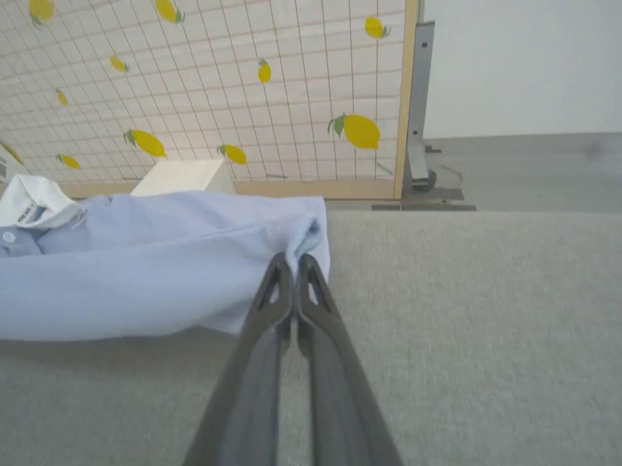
Quick one: the surface at (616, 83) nearer the lens than the surface at (472, 287)? Return a boolean.
False
From where this photo was taken, how far away is the surface at (19, 248) in centimetres? Number only.
28.8
What's nearer the camera in this picture, the surface at (386, 136) or the surface at (23, 366)?
surface at (23, 366)
closer to camera: the surface at (575, 441) or the surface at (571, 50)?
surface at (575, 441)
What's the as-the-crow-flies distance from the surface at (571, 50) to the surface at (575, 441) in centimetres? Number only.
88.8
what is distance between the surface at (19, 248) and the surface at (386, 136)
In centimetres, please. Number only.
70.6
How far is the surface at (23, 366) located from the surface at (616, 83) in centimetres? Number only.
117.5
